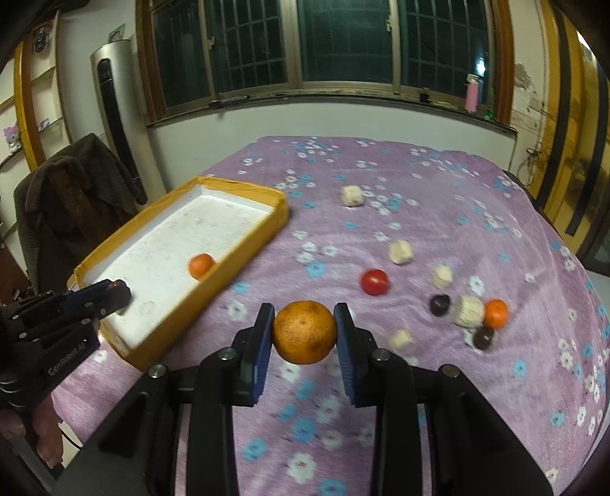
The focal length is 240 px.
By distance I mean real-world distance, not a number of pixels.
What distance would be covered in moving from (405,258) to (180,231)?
34.1cm

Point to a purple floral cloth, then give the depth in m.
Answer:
[438,198], 0.382 m

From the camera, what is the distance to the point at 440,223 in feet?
1.07

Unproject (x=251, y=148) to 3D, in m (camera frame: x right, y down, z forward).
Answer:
(-0.153, -0.312, 0.651)

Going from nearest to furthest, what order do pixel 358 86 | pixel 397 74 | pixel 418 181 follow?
pixel 418 181
pixel 397 74
pixel 358 86

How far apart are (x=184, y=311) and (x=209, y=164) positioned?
1.71 m

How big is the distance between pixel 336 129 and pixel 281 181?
958mm

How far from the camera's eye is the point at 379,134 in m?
1.15

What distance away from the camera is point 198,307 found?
229 millimetres

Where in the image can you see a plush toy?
(12, 137)

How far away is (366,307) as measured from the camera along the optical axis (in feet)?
0.76

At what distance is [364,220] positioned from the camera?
1.134ft

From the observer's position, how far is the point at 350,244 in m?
0.31

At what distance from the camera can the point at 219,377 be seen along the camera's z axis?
0.06 meters

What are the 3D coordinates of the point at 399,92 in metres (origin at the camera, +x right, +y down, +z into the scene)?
(0.544, -0.887, 1.010)

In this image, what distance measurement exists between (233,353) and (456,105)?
1493mm

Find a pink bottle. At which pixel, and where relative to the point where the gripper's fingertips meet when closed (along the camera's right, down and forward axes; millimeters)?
(472,95), offset (897, -858, 647)

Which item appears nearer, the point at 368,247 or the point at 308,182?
the point at 368,247

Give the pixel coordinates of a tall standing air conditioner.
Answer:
(113, 100)

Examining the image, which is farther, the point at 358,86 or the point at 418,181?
the point at 358,86

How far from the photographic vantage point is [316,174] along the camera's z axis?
0.48m

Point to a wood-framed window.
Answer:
(343, 50)
